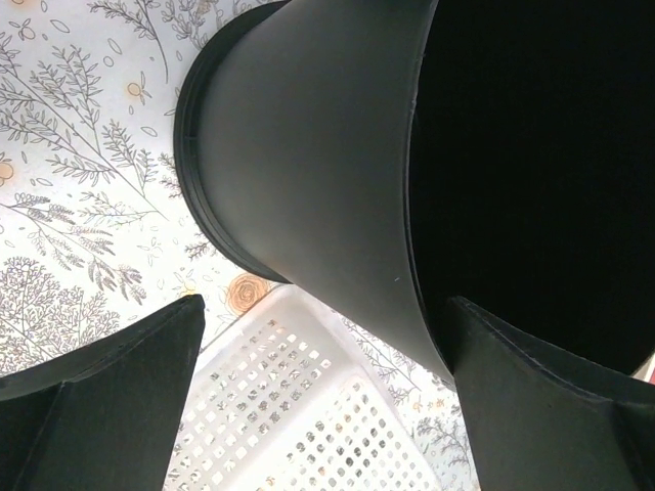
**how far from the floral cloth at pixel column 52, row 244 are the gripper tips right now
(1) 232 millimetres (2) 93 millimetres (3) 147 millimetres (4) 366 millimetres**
1

